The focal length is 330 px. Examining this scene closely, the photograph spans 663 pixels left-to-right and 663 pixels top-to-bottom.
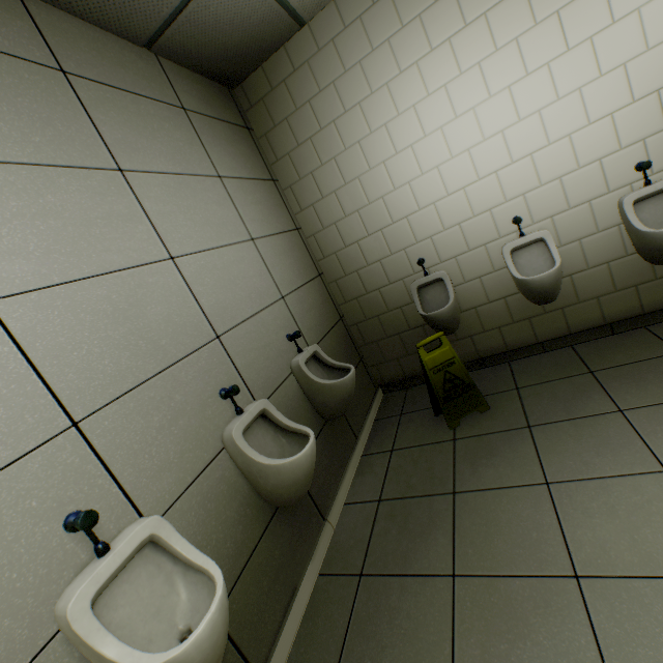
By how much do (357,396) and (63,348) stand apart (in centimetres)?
236

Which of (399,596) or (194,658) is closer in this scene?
(194,658)

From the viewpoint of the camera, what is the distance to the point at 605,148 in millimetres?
2346

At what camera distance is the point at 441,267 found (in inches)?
118

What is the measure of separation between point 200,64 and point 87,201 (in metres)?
1.77

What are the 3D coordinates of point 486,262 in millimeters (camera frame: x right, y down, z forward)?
(1336, -594, 2859)

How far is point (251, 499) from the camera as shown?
1717 millimetres

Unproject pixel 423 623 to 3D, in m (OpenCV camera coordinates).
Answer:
(0.40, 1.27, 1.45)

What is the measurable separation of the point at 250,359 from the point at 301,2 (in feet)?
8.54

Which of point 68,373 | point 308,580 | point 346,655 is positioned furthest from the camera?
point 308,580

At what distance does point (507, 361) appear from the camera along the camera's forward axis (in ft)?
10.1

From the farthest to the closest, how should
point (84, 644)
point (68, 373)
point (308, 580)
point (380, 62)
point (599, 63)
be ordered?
1. point (380, 62)
2. point (599, 63)
3. point (308, 580)
4. point (68, 373)
5. point (84, 644)

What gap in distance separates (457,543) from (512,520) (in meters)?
0.30

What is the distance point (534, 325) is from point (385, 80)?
2.38 metres

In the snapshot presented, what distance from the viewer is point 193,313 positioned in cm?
179

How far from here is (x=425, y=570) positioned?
1658 mm

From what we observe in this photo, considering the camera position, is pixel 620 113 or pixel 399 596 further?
pixel 620 113

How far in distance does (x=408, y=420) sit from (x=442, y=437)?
0.46 meters

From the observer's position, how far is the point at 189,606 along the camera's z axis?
119 centimetres

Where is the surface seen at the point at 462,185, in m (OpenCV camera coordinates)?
(1.07, -1.19, 2.71)

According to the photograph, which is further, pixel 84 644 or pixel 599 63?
pixel 599 63

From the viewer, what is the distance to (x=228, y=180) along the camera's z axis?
2.48m

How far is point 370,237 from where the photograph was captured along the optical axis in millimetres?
3105
